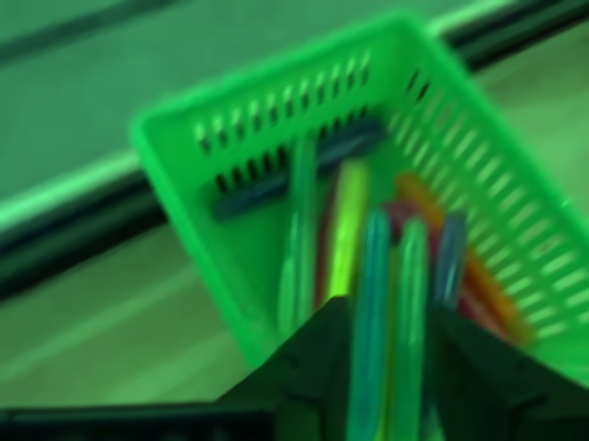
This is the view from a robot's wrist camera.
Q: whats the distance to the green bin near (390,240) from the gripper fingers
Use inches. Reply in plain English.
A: Approximately 2.0 inches.
